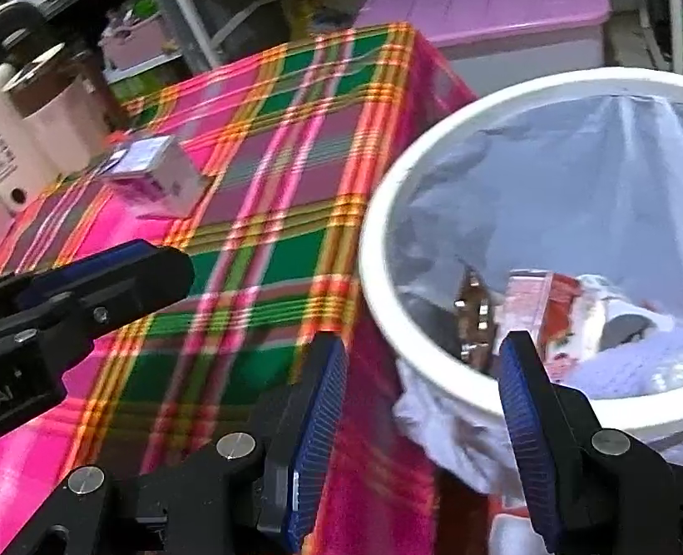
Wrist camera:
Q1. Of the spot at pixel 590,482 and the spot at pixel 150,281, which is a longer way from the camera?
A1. the spot at pixel 150,281

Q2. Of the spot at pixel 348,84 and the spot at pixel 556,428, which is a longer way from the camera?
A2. the spot at pixel 348,84

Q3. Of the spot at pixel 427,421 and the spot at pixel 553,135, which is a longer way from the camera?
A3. the spot at pixel 553,135

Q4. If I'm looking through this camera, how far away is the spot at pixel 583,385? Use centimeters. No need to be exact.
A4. 24 cm

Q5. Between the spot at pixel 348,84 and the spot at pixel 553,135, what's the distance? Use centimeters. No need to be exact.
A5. 18 cm

